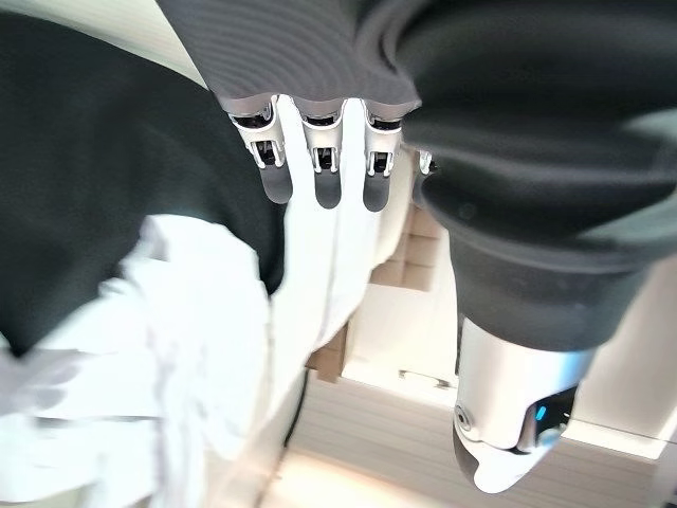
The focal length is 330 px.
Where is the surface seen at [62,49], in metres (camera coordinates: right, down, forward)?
(-0.194, -0.153, 0.215)

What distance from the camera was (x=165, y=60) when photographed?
291 millimetres

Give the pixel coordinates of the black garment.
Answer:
(86, 159)

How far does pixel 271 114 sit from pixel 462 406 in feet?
0.351

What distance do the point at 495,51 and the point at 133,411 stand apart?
1.242 feet

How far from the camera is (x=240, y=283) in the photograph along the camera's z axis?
360 mm

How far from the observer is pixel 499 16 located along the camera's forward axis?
0.041 meters

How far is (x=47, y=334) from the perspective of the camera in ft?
0.723

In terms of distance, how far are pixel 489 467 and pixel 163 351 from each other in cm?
30.0

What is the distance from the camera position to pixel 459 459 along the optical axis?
3.95 inches

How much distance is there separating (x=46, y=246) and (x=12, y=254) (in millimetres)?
18

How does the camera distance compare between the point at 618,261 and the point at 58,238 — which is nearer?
the point at 618,261

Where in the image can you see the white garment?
(159, 350)

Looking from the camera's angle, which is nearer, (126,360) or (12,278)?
(12,278)

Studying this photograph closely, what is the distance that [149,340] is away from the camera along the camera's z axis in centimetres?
28.1

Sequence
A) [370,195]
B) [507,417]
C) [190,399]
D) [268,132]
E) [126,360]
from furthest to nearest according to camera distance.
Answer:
[190,399], [126,360], [370,195], [268,132], [507,417]

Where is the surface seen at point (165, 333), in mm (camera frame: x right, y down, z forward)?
(-165, 49, 292)

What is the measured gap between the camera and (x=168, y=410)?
0.333m

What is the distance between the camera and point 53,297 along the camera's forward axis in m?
0.223
